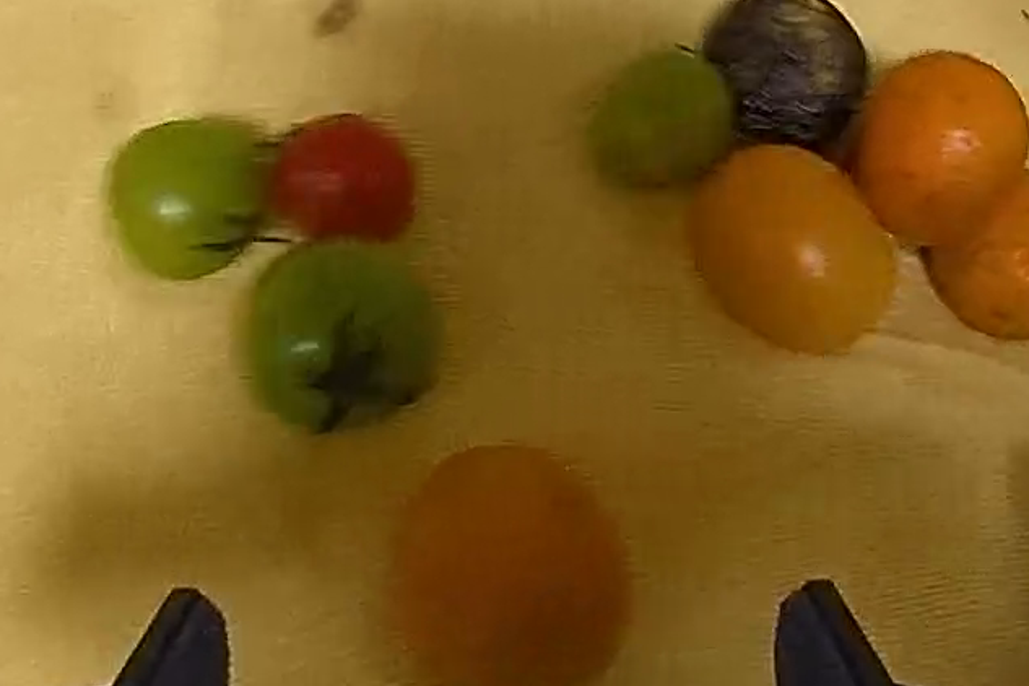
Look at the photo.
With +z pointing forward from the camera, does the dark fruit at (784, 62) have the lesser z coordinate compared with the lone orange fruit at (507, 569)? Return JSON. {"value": "no"}
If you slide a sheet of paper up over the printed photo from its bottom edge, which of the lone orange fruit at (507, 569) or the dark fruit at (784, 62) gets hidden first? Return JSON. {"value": "the lone orange fruit"}
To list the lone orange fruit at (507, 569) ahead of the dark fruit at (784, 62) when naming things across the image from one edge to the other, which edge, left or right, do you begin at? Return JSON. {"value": "left"}
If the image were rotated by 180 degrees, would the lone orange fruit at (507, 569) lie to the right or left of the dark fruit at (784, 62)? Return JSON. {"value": "right"}
